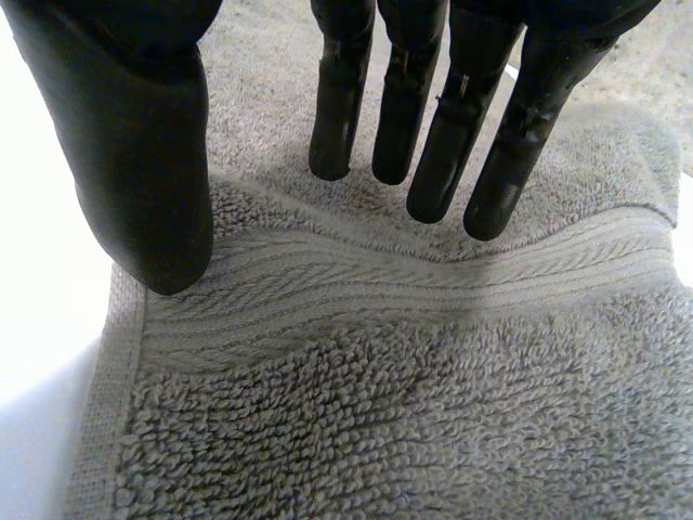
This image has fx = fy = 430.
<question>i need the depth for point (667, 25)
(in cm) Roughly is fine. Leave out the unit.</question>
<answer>49</answer>
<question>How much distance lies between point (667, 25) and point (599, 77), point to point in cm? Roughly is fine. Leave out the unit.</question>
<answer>8</answer>
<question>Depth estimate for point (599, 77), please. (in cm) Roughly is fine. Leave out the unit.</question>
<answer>54</answer>
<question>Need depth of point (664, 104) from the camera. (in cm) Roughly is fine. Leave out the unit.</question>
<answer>51</answer>
